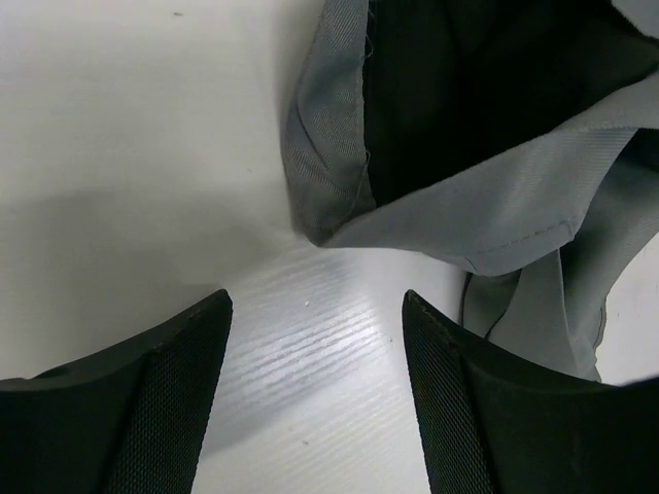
Determine whether the point at (167, 284) is located at a distance greater than 30 centimetres from the camera.
Answer: No
Report the depth value at the point at (282, 188).
Answer: 16.3 centimetres
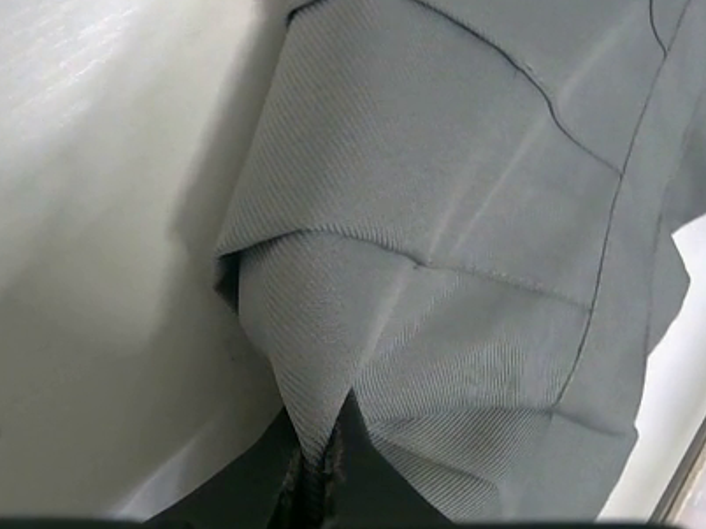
Determine whether the point at (457, 449) is located at a distance greater than 11 centimetres from the camera.
Answer: Yes
Report the depth value at the point at (594, 69).
Answer: 18.3 centimetres
